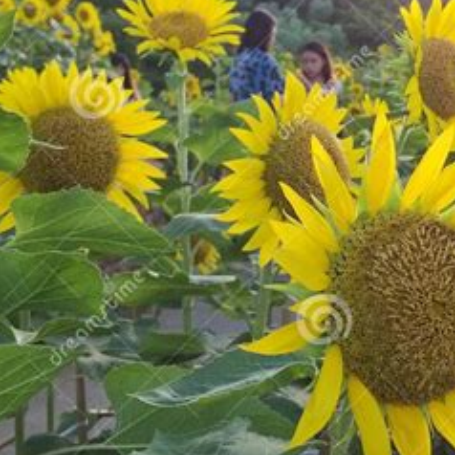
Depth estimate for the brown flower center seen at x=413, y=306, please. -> 1.12 m
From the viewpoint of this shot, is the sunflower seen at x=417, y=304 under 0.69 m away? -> No
